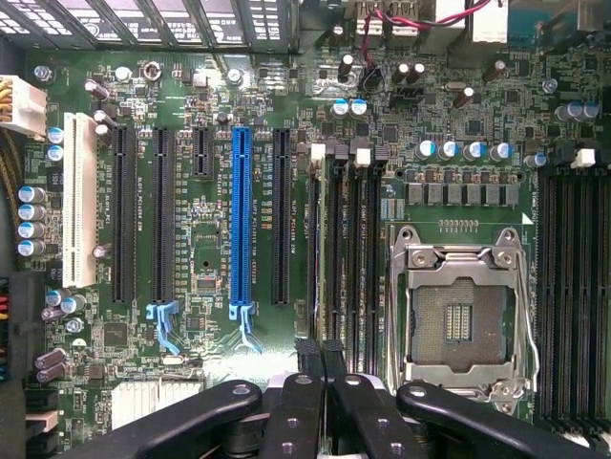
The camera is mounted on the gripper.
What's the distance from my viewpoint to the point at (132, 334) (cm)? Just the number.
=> 19.9
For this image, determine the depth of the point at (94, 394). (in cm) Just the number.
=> 19.9
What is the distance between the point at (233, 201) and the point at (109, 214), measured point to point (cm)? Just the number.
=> 6.7
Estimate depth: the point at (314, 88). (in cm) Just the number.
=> 20.1
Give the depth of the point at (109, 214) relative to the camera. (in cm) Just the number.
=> 19.8
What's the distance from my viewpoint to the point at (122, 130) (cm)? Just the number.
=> 19.1
